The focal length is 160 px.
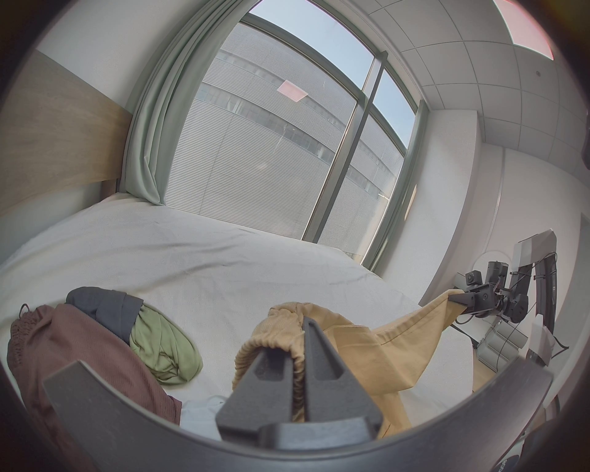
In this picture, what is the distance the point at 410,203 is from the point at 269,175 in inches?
70.97

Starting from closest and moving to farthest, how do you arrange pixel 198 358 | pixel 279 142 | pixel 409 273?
pixel 198 358 → pixel 279 142 → pixel 409 273

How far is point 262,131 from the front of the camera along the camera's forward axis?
108.1cm

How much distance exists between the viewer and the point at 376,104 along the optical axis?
1344mm

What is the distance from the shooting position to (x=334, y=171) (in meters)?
1.448

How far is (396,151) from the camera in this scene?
177.4 centimetres

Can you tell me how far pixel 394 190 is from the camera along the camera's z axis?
1.818m

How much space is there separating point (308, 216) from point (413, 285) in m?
1.513

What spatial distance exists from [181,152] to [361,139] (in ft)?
5.365

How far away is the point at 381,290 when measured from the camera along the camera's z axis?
36.71 inches

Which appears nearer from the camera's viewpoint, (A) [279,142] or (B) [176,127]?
(B) [176,127]

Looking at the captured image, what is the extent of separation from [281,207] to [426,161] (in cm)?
205.6

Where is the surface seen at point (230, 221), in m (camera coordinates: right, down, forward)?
(-0.515, -0.117, 1.203)

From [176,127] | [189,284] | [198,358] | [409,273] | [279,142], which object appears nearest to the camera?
[198,358]

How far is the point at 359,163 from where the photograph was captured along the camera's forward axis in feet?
4.996

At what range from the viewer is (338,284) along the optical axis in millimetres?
774

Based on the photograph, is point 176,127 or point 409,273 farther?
point 409,273

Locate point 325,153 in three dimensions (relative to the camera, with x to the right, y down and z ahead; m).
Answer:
(0.298, -0.798, 1.413)

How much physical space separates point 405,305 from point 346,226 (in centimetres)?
107.5

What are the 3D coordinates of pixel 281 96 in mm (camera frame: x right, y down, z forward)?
(-106, -1134, 1027)

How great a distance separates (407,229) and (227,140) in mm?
2170

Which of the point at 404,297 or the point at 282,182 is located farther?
the point at 282,182

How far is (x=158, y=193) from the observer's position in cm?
78.2
